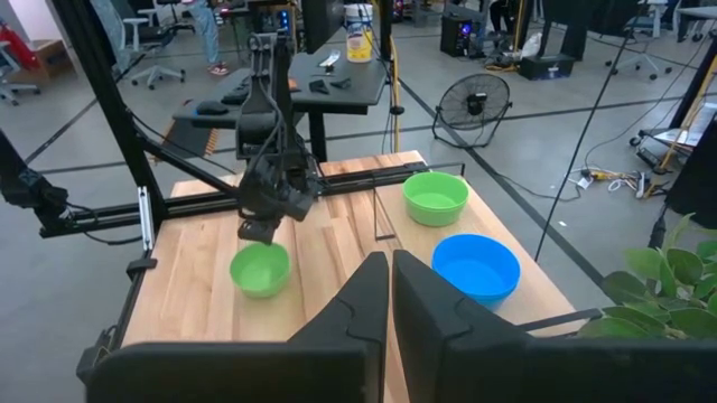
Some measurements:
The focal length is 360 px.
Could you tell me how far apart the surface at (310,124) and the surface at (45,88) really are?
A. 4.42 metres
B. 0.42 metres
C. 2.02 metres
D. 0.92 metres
A
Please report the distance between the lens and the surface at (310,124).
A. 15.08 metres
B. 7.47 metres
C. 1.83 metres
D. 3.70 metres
C
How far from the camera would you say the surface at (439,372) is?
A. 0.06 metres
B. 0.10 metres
A
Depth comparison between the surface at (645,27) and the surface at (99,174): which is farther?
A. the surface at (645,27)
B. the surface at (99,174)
A
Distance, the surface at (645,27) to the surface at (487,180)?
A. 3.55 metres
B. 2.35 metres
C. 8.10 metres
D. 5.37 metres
A
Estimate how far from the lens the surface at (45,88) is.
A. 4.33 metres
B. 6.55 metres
A
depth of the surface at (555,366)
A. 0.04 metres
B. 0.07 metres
A
